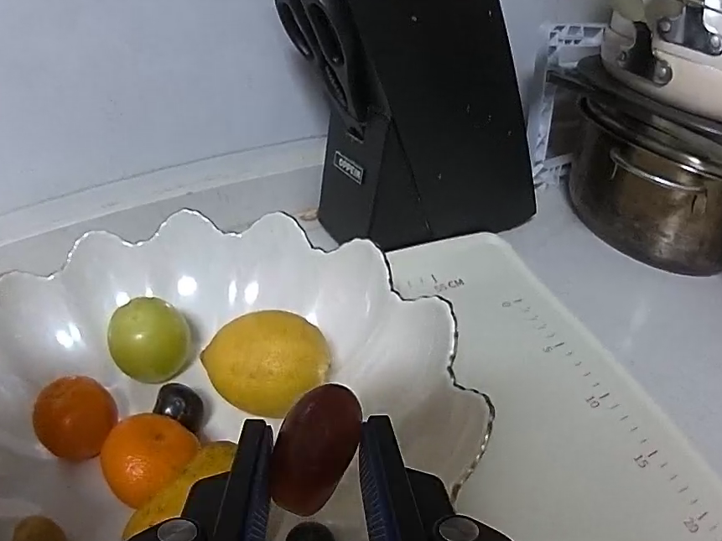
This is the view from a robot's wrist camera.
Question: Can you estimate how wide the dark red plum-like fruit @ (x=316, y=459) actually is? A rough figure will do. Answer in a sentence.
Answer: Edge to edge, the dark red plum-like fruit @ (x=316, y=459) spans 2 centimeters.

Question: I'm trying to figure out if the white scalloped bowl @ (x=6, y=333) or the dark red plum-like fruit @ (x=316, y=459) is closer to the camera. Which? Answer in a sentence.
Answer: From the camera's viewpoint, the closer of the white scalloped bowl @ (x=6, y=333) and the dark red plum-like fruit @ (x=316, y=459) is the dark red plum-like fruit.

